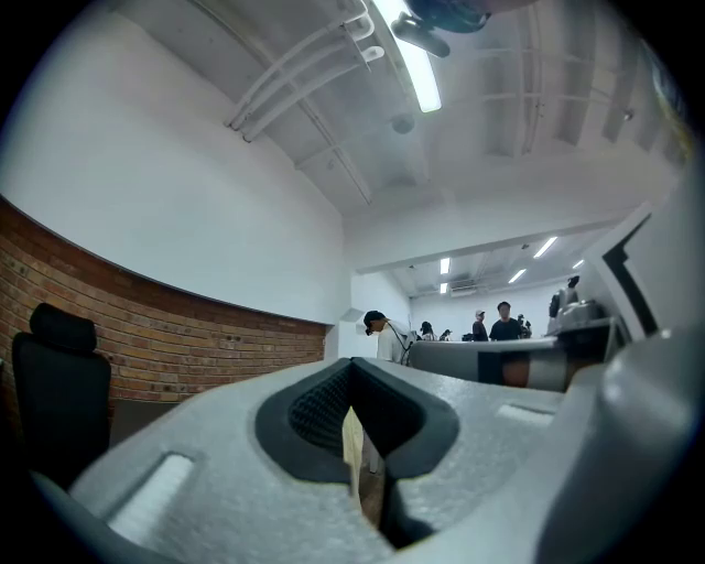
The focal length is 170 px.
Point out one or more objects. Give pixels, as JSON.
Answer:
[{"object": "yellow garment", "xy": [353, 446]}]

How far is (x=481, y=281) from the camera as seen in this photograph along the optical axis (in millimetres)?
5272

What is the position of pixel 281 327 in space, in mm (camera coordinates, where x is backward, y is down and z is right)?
(-1440, 442, -667)

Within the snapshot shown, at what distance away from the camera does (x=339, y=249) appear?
7.860ft

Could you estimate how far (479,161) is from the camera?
167.8 cm

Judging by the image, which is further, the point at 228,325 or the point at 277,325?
the point at 277,325

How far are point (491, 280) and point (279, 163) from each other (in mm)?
7063

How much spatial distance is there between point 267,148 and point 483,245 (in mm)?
2589

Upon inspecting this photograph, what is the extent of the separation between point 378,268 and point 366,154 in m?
1.488

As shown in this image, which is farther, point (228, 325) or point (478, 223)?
point (478, 223)

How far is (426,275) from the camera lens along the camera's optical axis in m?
4.900

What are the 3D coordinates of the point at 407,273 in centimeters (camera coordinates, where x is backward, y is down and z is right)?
(-468.6, -19.0, 155.8)

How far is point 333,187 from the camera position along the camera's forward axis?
6.919 feet

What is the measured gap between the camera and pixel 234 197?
103.2 cm

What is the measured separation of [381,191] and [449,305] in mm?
5219

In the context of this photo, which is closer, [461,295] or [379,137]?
[379,137]

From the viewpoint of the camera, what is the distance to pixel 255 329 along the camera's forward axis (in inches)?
47.23

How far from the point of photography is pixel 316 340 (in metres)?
1.833
